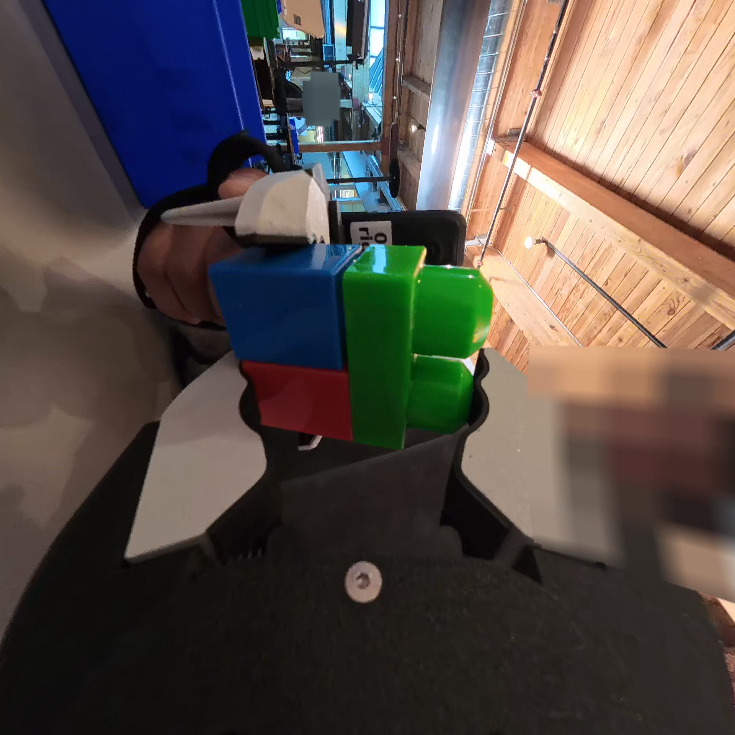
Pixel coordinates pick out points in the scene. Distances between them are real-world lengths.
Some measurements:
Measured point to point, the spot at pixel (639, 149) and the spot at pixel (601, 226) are 66.0 cm apart.
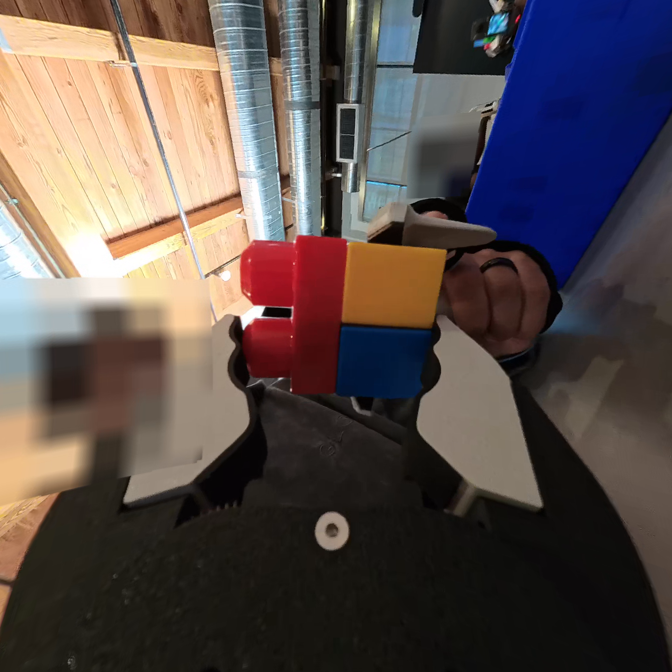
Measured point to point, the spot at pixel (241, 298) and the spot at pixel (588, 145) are 406.2 cm apart.
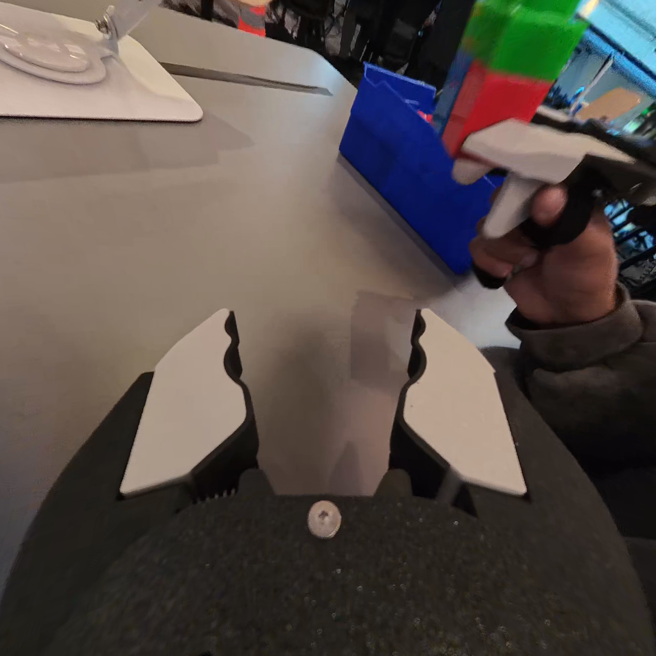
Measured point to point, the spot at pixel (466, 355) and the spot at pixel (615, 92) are 281.5 cm apart.
